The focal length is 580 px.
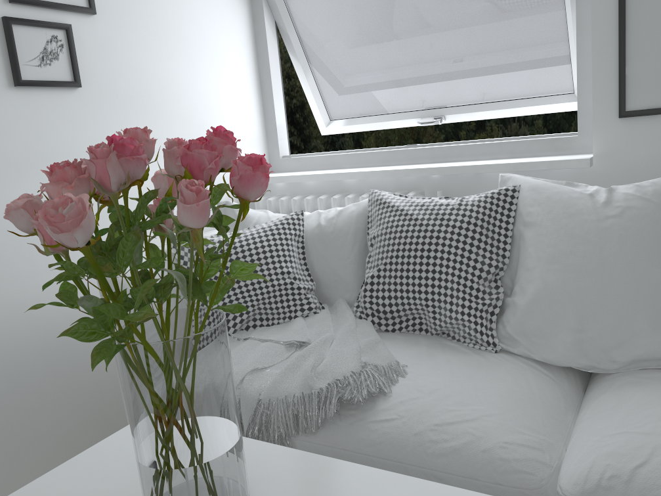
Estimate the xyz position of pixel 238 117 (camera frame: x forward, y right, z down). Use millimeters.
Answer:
(2563, -405, -576)

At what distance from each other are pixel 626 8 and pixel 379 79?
3.76ft

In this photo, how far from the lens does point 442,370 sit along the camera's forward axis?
58.3 inches

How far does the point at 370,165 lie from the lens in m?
2.49

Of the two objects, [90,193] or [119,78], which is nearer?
[90,193]

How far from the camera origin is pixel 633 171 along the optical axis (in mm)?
1871

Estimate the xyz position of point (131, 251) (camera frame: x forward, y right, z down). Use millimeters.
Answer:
(721, -247, 5)

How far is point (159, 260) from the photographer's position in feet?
2.36

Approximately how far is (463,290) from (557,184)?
417 millimetres

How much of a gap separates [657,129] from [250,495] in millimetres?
1629

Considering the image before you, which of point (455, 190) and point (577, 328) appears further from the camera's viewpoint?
point (455, 190)

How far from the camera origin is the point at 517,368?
58.7 inches

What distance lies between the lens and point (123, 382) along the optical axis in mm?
843

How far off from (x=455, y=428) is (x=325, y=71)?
6.51 feet

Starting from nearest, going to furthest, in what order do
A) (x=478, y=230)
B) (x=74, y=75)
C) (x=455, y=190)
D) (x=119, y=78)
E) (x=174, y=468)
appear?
(x=174, y=468) < (x=478, y=230) < (x=74, y=75) < (x=119, y=78) < (x=455, y=190)

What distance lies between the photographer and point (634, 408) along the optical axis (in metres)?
1.25

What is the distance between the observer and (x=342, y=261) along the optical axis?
197cm

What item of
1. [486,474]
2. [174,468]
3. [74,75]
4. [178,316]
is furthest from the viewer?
[74,75]

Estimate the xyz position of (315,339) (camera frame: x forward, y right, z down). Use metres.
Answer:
(1.68, -0.04, 0.26)

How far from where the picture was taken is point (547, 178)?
6.59 ft

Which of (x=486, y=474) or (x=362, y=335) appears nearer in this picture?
(x=486, y=474)

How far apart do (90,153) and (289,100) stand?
7134 mm

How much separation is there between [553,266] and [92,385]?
4.93ft
